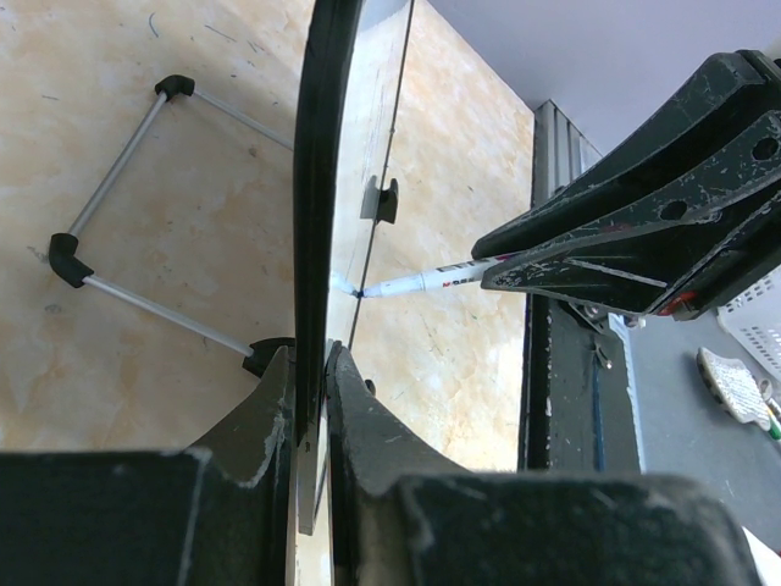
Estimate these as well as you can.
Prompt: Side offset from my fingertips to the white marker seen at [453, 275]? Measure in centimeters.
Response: 6.6 right

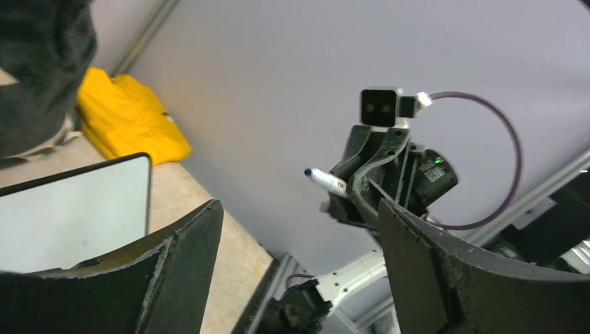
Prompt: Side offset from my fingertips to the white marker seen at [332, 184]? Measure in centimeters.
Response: 2.3 right

